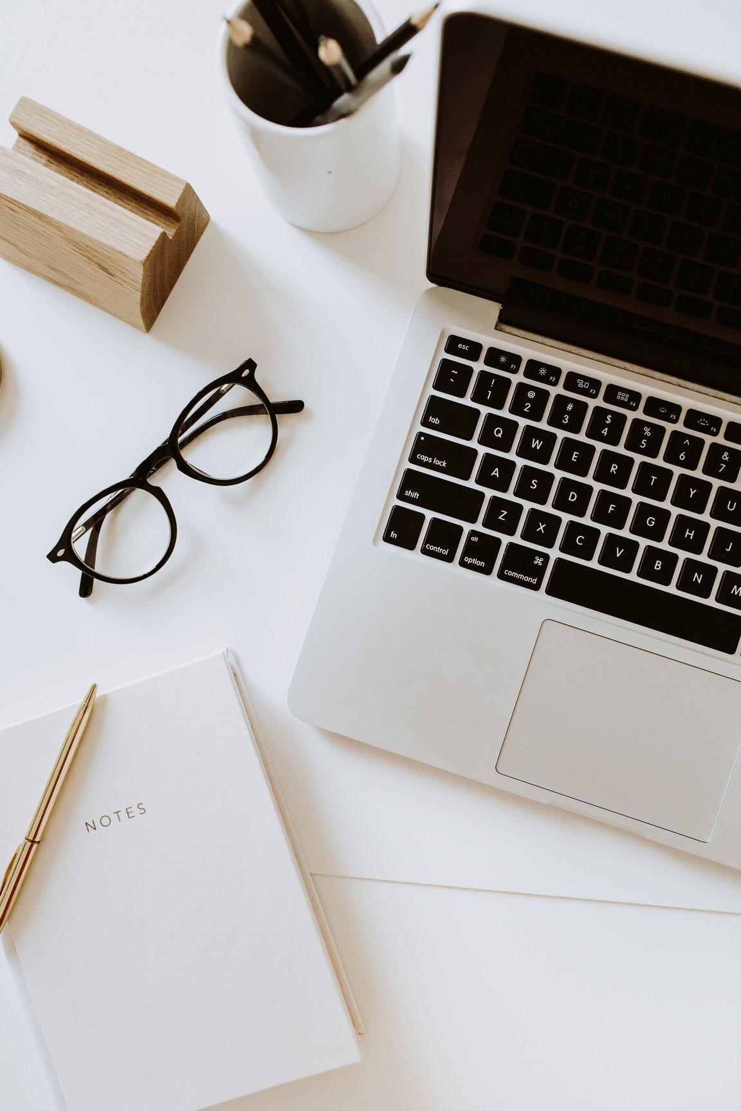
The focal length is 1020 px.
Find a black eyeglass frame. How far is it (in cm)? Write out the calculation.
Position in the image: (180, 463)
Opposite edges: (71, 563), (260, 386)
Size in the image = sqrt((260 - 71)^2 + (563 - 386)^2) = 259 px
Physical size ≈ 12.6 cm
Distance = focal length * physical size / size in the image = 1020 * 12.6 / 259 = 49.6 cm
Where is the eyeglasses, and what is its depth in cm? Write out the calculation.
Position in the image: (200, 454)
Opposite edges: (80, 570), (264, 395)
Size in the image = sqrt((264 - 80)^2 + (570 - 395)^2) = 254 px
Physical size ≈ 12.6 cm
Distance = focal length * physical size / size in the image = 1020 * 12.6 / 254 = 50.6 cm
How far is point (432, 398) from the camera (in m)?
0.475
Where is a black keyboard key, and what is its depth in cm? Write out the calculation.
Position in the image: (440, 496)
Opposite edges: (400, 483), (480, 508)
Size in the image = sqrt((480 - 400)^2 + (508 - 483)^2) = 84 px
Physical size ≈ 3.9 cm
Distance = focal length * physical size / size in the image = 1020 * 3.9 / 84 = 47.4 cm
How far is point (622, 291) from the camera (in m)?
0.428
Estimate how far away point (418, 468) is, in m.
0.475
